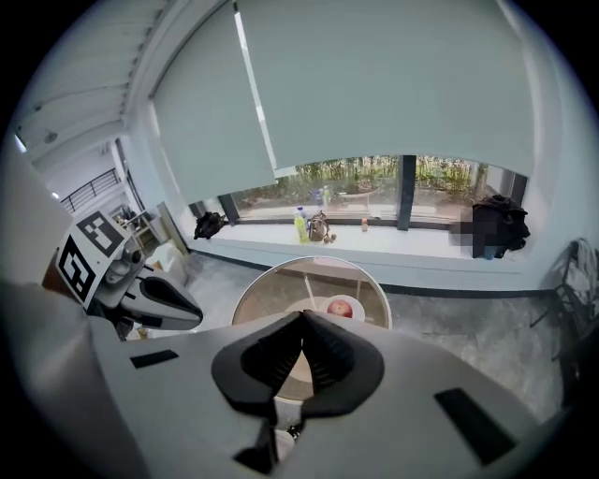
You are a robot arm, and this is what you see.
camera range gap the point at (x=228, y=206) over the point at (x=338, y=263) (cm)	90.7
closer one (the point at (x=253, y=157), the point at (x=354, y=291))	point at (x=354, y=291)
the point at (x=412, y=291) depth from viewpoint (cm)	90.3
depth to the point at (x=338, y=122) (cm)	68.9
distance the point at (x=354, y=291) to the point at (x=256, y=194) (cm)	137.8
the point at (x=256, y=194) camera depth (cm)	149.3
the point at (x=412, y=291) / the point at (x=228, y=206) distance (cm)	208.9
